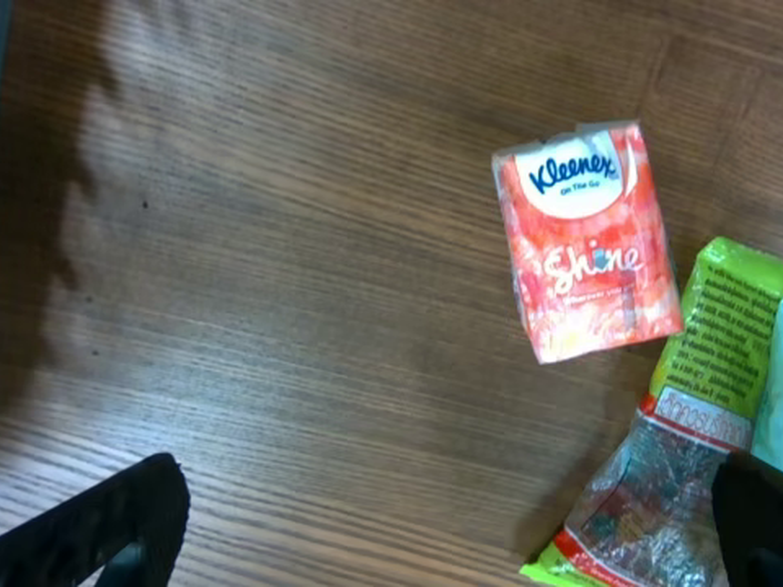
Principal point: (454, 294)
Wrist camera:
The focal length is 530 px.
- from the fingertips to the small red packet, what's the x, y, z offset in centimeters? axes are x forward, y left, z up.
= (8.6, -5.1, 3.2)
